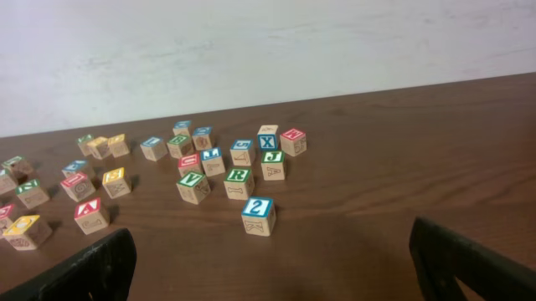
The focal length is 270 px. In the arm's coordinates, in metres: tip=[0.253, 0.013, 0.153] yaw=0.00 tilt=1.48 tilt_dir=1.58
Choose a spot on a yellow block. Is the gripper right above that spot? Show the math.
Yellow block: at (25, 221)
Spot straight below the gripper: below the image
Offset right in the image ≈ -0.326 m
Offset up in the image ≈ 0.183 m
Image right, in the arm's axes = (cos(yaw), sin(yaw)) = (cos(0.00), sin(0.00)) = (1.000, 0.000)
Image up, in the arm's axes = (-sin(yaw), cos(yaw)) = (0.000, 1.000)
Move = offset right × image right + offset up × image up = -0.326 × (1.000, 0.000) + 0.183 × (0.000, 1.000) = (-0.326, 0.183) m
Goal = tip + move = (0.253, 0.013) + (-0.326, 0.183) = (-0.073, 0.196) m
Distance to move = √((-0.326)² + 0.183²) = 0.374 m
Lined up (within 0.02 m)? 0.374 ≥ 0.02, so no
